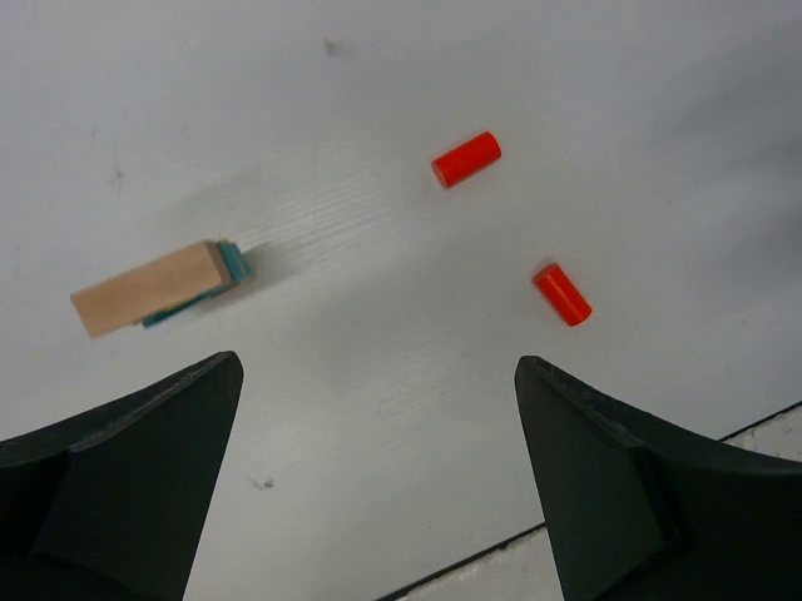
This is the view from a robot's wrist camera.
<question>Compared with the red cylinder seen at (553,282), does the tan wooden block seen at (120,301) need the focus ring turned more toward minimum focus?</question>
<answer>yes</answer>
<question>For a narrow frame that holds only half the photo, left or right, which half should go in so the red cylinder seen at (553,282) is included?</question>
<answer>right</answer>
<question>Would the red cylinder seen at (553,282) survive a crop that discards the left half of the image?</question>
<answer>yes</answer>
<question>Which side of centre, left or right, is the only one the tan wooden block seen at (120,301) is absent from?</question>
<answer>right</answer>
